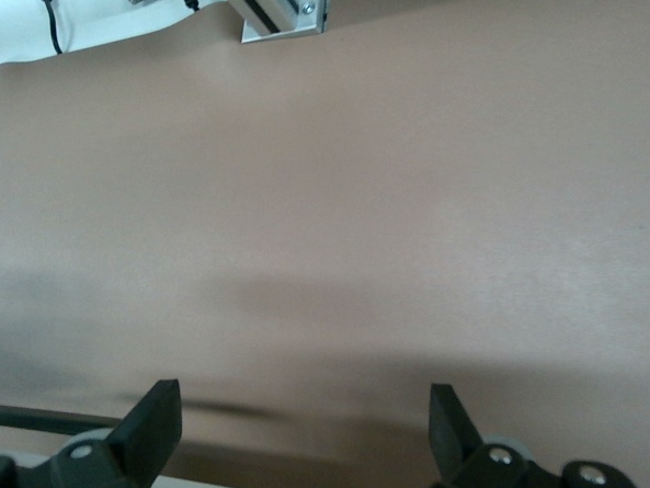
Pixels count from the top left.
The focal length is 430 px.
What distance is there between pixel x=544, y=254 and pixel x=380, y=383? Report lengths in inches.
5.5
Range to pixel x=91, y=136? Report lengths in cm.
46.1
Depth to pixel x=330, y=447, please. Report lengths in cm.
30.2
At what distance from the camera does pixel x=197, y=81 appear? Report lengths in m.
0.413
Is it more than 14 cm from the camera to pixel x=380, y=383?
Yes.
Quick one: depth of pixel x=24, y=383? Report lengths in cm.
43.6
